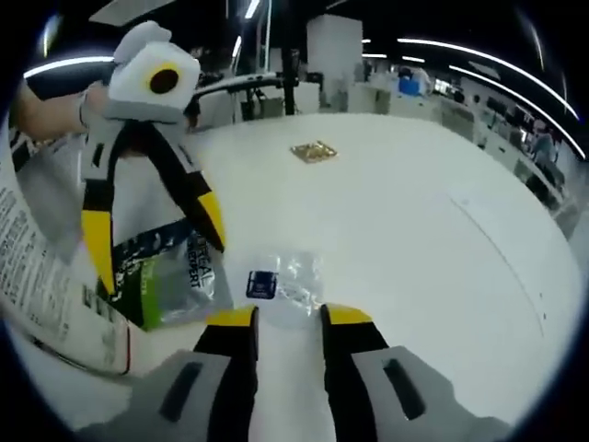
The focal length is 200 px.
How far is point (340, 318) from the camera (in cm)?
9.1
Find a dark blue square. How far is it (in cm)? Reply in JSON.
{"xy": [261, 284], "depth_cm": 13.8}
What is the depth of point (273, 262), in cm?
15.3
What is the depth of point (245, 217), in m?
0.20
